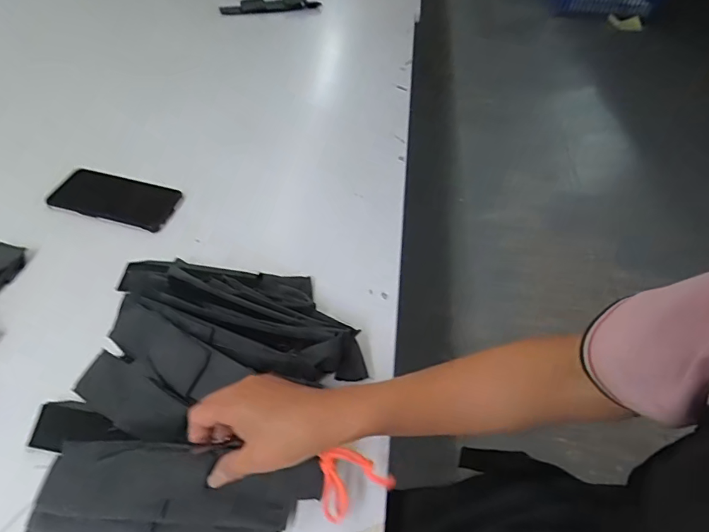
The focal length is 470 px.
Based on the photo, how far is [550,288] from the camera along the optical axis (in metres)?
1.57

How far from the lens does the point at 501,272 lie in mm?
1587

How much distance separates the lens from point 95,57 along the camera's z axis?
111.2 centimetres

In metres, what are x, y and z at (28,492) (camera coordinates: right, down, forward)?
(-0.275, 0.191, 0.386)

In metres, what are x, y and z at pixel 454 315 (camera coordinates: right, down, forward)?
(0.340, 0.169, 1.603)

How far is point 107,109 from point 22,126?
0.19 meters

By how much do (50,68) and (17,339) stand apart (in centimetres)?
90.8

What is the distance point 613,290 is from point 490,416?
4.736ft

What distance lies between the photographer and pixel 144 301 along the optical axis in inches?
18.40

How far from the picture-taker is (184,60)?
1.14 meters

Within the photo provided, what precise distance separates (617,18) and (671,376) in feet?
8.80

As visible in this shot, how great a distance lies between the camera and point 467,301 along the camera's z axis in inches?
62.14

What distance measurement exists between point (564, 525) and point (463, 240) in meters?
1.46

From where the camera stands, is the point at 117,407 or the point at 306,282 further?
the point at 306,282

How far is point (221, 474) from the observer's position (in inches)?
13.73

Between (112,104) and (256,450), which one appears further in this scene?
(112,104)

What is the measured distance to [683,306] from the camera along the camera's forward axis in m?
0.27

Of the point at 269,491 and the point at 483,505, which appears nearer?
the point at 269,491

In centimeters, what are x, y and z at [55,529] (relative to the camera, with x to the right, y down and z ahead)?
(-23.9, 21.1, 36.7)

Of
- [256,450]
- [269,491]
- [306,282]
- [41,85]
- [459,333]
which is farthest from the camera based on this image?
[459,333]

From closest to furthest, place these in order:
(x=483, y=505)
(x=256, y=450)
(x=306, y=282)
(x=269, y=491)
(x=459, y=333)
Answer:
(x=256, y=450), (x=269, y=491), (x=483, y=505), (x=306, y=282), (x=459, y=333)

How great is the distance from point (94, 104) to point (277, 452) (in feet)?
3.71

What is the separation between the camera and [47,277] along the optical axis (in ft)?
1.77
